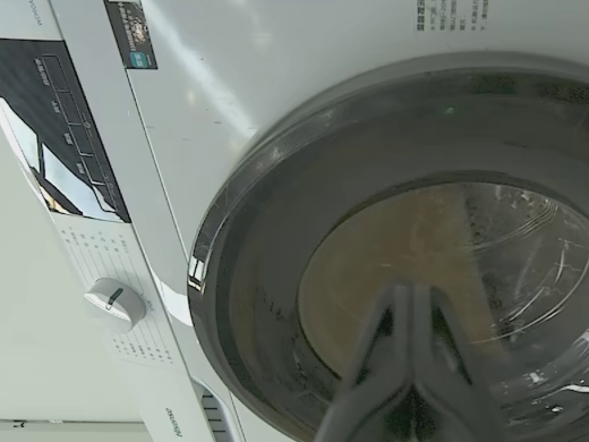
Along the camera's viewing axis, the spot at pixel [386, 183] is 16.5 in out.
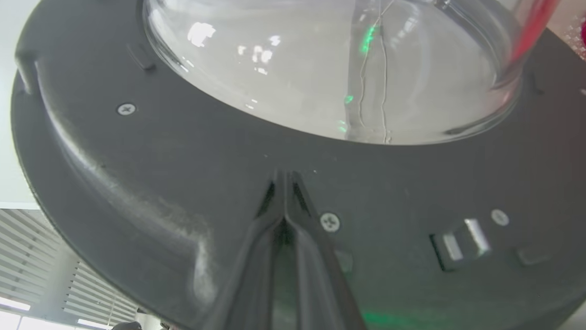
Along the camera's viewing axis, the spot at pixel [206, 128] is 5.0 in out.
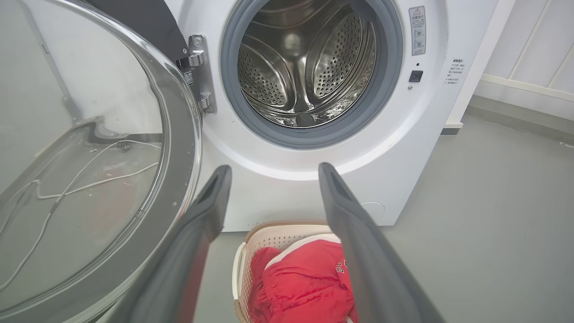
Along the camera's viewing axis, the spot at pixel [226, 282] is 22.1 in out.
